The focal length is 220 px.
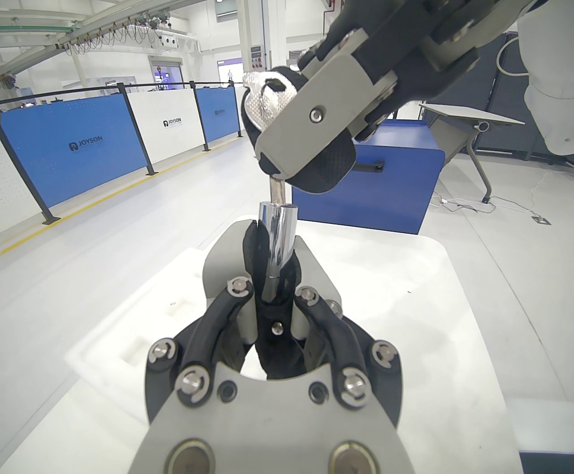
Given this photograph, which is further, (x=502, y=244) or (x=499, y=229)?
(x=499, y=229)

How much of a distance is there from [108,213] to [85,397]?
2560mm

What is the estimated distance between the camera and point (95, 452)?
0.23m

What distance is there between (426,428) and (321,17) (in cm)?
638.6

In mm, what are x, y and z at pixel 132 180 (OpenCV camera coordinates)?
(-2139, -907, 3148)

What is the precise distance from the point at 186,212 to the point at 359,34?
2298mm

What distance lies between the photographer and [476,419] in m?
0.24

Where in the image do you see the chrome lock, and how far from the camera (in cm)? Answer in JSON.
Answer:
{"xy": [278, 232], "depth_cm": 10.7}

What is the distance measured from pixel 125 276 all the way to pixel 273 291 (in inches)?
66.50

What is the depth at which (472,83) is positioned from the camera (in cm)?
311.5

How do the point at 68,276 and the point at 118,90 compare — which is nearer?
the point at 68,276

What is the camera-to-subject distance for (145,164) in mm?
3325

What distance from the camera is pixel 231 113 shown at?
189.38 inches

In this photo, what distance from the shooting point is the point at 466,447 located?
21.9cm

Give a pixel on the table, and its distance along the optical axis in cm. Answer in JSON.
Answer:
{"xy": [449, 313], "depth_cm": 37.7}

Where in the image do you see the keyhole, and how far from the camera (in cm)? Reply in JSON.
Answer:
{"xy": [278, 205], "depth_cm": 10.7}

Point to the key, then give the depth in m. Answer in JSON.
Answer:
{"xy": [263, 100], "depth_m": 0.090}

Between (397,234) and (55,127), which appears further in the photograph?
(55,127)

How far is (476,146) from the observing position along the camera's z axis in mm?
3374

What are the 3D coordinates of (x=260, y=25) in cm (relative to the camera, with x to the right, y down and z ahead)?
(-28.4, -444.6, 416.9)

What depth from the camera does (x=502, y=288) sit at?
3.858 feet
